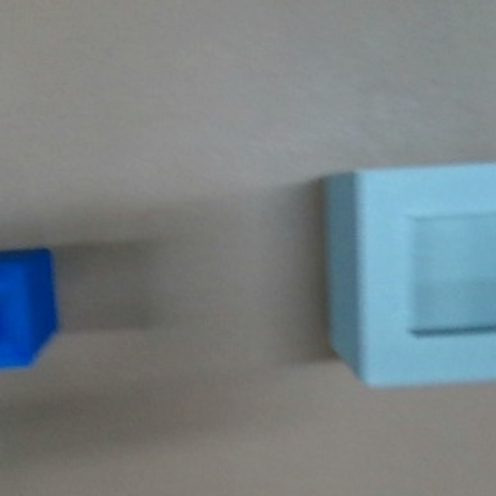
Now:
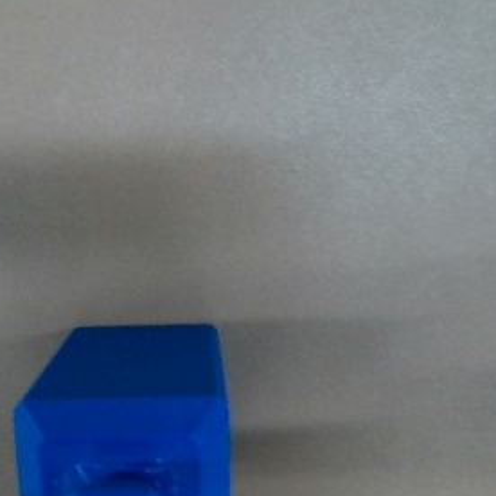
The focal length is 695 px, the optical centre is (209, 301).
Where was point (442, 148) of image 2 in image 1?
[171, 140]
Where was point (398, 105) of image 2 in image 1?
[143, 117]
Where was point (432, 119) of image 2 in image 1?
[163, 124]
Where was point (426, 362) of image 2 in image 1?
[174, 264]
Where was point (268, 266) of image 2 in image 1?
[78, 212]
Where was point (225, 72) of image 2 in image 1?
[46, 103]
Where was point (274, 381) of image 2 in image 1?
[86, 280]
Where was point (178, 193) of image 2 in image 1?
[24, 171]
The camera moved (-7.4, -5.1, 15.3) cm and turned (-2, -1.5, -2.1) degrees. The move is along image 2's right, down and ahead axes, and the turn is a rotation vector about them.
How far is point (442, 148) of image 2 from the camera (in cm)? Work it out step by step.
Match in image 1: (171, 140)
Lens distortion: small
Without the rotation = (171, 140) rotated by (2, 1.5, 2.1) degrees = (195, 113)
Disparity in x = 195 - 442 = -247 px
Pixels from centre = 195 - 209 = -14 px
Depth = (focal length * move right - pixels from centre * move ahead) / disparity = (695 * (-7.4) - (-14) * 15.3) / (-247) = (-5143 - (-214.2)) / (-247) = -4928.8 / (-247) = 20.0 cm
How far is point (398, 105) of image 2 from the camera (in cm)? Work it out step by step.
Match in image 1: (143, 117)
Lens distortion: small
Without the rotation = (143, 117) rotated by (2, 1.5, 2.1) degrees = (168, 89)
Disparity in x = 168 - 398 = -230 px
Pixels from centre = 168 - 209 = -41 px
Depth = (focal length * move right - pixels from centre * move ahead) / disparity = (695 * (-7.4) - (-41) * 15.3) / (-230) = (-5143 - (-627.3)) / (-230) = -4515.7 / (-230) = 19.6 cm
